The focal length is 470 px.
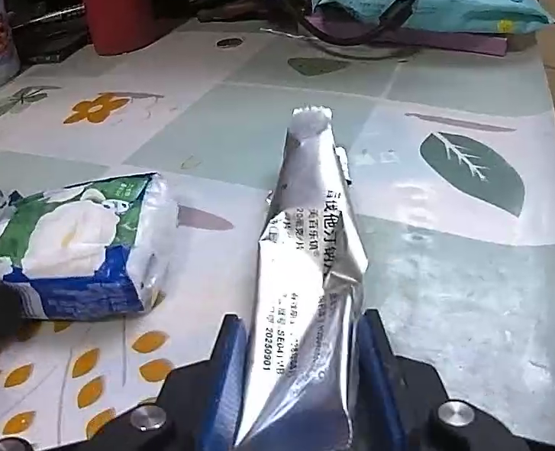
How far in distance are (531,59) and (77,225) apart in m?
0.290

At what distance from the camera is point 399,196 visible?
7.01 inches

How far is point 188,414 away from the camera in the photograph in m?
0.083

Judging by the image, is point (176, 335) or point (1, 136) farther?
point (1, 136)

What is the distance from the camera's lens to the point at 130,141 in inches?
9.28

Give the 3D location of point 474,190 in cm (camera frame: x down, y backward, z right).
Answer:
(-1.4, -17.5, 7.8)

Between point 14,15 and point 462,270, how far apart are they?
0.542 m

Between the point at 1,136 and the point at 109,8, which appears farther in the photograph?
the point at 109,8

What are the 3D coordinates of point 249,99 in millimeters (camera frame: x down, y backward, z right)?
(-71, -259, -16)

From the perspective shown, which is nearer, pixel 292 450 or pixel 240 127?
pixel 292 450

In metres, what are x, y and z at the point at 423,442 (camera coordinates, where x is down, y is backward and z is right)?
(0.038, -0.073, 0.025)

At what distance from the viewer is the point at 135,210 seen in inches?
5.85

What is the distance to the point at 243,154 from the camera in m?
0.213

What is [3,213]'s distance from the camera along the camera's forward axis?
15.1 centimetres

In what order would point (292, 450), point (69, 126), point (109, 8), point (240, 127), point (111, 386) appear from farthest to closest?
point (109, 8) > point (69, 126) > point (240, 127) > point (111, 386) > point (292, 450)

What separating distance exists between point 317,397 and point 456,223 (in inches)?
3.60

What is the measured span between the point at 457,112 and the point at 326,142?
0.098 meters

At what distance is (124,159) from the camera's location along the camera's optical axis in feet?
0.729

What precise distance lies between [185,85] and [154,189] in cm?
14.6

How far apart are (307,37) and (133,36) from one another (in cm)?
14.3

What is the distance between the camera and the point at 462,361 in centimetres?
11.7

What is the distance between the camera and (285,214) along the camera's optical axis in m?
0.148

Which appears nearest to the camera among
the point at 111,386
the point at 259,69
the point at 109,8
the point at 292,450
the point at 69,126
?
the point at 292,450
